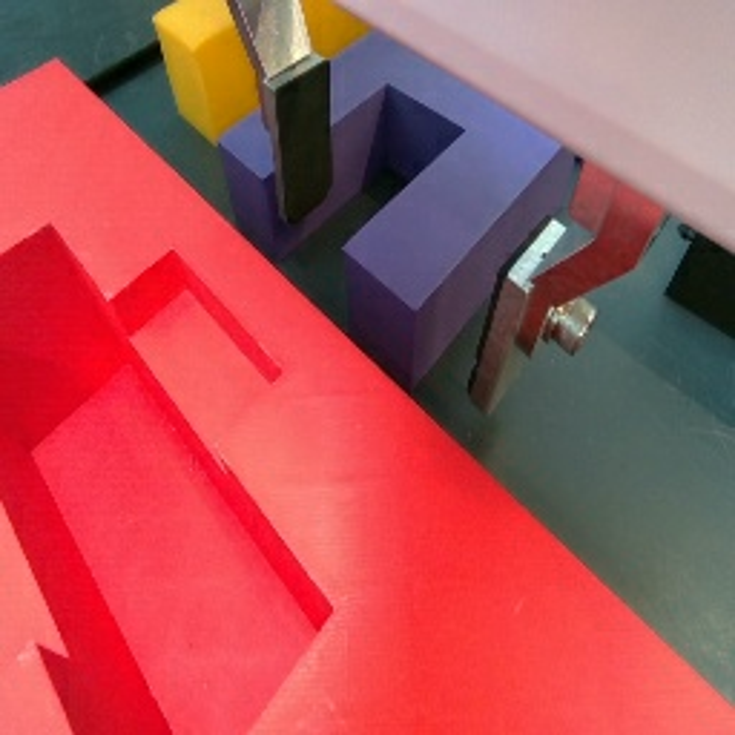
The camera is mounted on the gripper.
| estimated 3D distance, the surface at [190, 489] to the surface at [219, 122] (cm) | 14.7 |
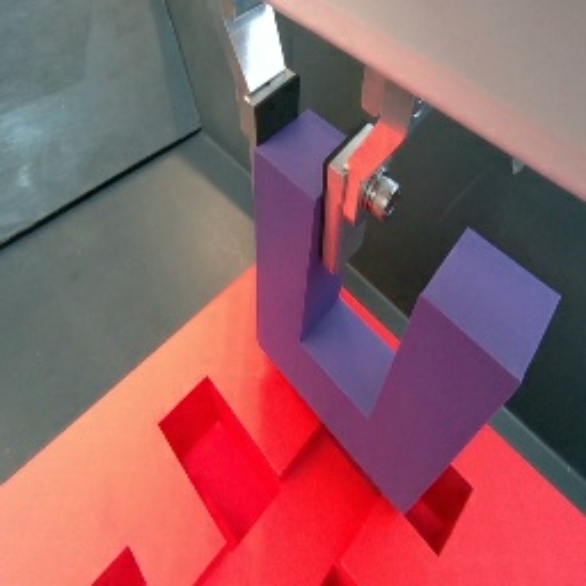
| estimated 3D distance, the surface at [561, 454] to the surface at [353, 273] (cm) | 17.9 |
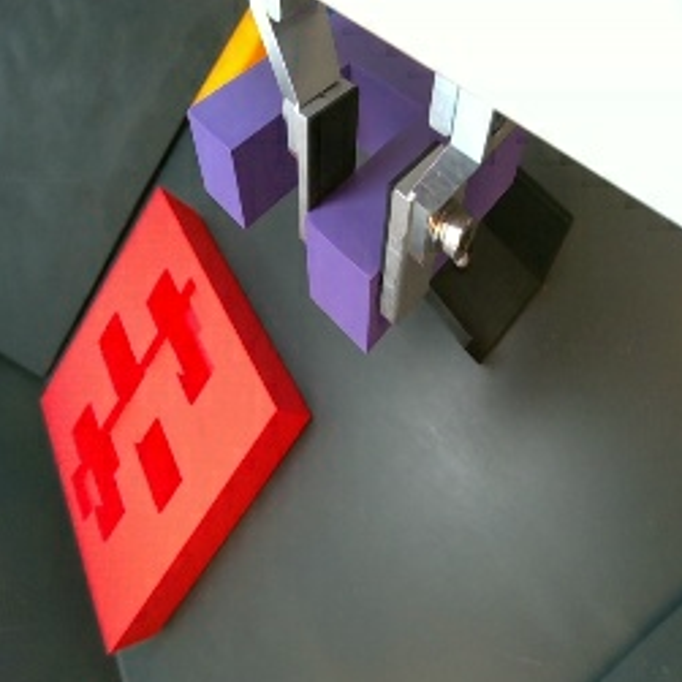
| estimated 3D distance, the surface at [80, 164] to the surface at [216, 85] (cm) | 19.5 |
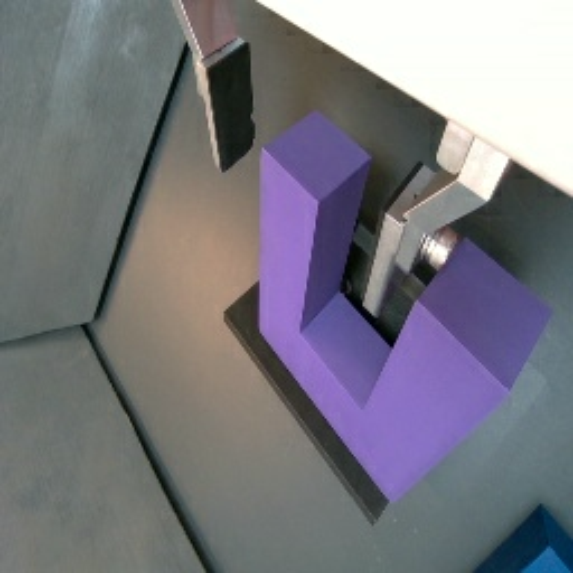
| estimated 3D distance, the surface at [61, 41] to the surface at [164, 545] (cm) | 30.6 |
